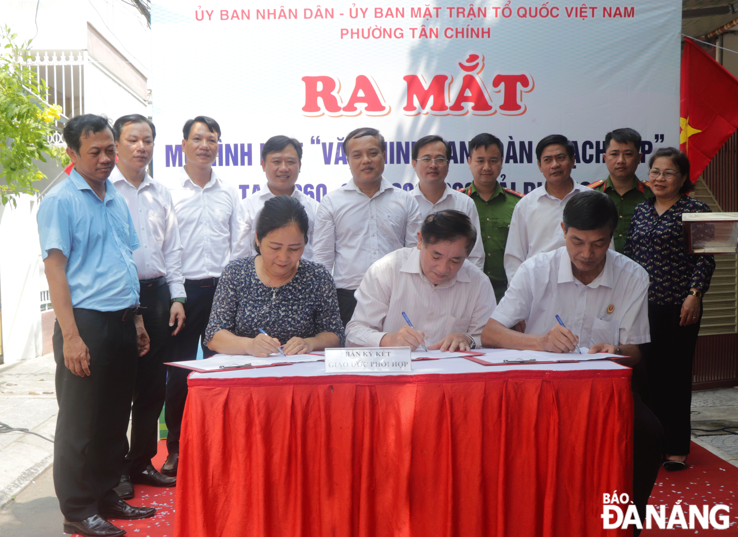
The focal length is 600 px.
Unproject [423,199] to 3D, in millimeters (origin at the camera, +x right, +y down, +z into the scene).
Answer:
(330, -416, 3609)

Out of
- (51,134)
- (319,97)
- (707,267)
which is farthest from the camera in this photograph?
(51,134)

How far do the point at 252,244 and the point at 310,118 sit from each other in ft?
3.19

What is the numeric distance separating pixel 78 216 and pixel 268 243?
806 millimetres

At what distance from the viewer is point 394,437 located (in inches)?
71.3

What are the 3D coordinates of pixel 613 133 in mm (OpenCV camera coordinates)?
(1449, -803, 3537)

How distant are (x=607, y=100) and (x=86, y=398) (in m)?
3.51

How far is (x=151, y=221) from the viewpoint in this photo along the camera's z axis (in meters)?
3.13

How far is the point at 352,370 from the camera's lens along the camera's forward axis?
187 cm

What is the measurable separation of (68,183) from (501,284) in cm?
242

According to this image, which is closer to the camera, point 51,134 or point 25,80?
point 25,80

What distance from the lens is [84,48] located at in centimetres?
796

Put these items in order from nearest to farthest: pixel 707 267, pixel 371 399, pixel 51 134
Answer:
1. pixel 371 399
2. pixel 707 267
3. pixel 51 134

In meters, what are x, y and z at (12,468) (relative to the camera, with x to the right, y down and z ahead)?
(-2.07, 1.16, 3.47)

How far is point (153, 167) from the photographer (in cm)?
382

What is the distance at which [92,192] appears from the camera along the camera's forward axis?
2.52m

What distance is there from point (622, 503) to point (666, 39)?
10.7 feet

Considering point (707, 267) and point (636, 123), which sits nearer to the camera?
point (707, 267)

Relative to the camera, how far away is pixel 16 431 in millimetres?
4188

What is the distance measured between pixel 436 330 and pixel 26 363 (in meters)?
5.95

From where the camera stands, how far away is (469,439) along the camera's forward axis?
1.83 m

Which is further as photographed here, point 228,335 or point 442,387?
point 228,335

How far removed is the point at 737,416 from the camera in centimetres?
445
